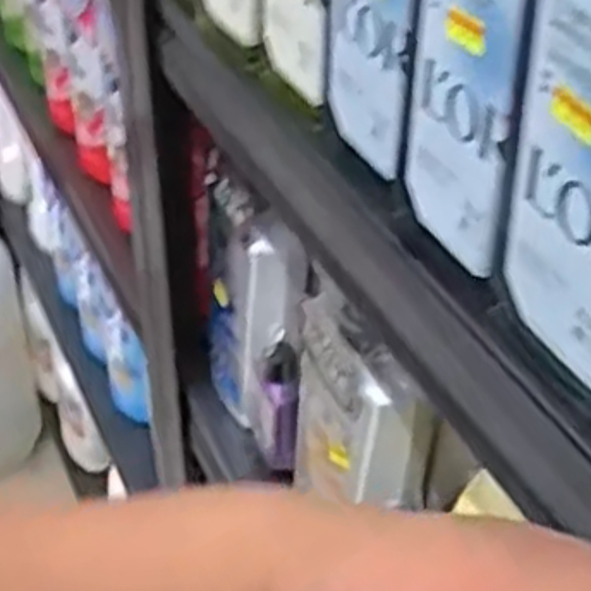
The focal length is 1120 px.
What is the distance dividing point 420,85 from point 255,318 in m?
0.368

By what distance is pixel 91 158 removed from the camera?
3.634 ft

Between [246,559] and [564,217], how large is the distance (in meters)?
0.151

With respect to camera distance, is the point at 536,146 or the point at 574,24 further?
the point at 536,146

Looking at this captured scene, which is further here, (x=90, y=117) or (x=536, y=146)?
(x=90, y=117)

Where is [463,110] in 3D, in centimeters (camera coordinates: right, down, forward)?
(6.0, -6.6, 40.0)

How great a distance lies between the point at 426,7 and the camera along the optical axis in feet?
1.321

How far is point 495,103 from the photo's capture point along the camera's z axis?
1.252 ft

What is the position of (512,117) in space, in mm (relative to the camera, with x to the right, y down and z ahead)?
(72, -60, 374)

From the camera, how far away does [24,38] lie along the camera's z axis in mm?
1308

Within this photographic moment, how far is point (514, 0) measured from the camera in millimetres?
353

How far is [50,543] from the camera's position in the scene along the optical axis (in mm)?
310

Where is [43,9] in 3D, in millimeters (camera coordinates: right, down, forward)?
(-260, -296, 1124)

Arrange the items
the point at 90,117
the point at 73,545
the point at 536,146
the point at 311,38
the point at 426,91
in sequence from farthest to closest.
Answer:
1. the point at 90,117
2. the point at 311,38
3. the point at 426,91
4. the point at 536,146
5. the point at 73,545

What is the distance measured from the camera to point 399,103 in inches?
17.67

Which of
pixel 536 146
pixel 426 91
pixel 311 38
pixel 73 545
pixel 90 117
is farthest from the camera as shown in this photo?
pixel 90 117

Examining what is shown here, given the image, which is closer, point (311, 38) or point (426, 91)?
point (426, 91)

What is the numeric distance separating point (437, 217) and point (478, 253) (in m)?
0.027

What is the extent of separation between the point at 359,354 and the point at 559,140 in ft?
1.039

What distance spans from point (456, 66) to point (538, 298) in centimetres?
8.7

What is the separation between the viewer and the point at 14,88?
60.27 inches

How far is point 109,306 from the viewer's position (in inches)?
50.34

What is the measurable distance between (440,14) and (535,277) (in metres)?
0.099
